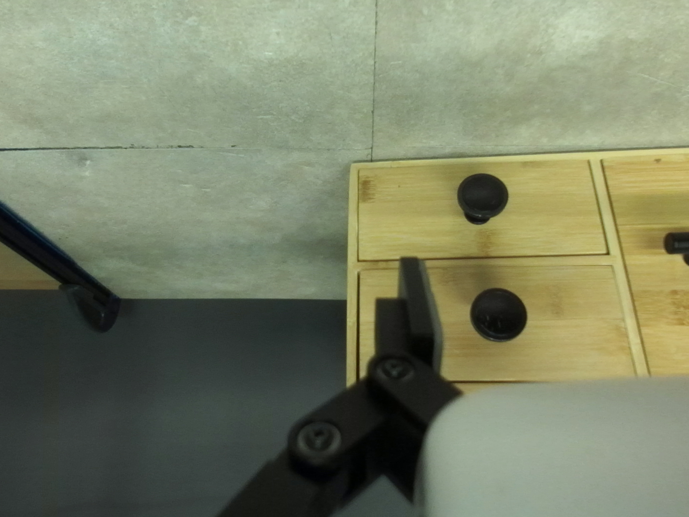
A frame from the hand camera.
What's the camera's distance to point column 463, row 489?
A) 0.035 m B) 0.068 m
B
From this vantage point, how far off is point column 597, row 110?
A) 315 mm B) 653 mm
A
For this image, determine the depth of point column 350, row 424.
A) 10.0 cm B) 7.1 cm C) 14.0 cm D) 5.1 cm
A
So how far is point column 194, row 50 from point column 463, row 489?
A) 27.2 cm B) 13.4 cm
A
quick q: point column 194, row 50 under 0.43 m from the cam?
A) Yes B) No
A
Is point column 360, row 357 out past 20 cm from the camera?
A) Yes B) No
A
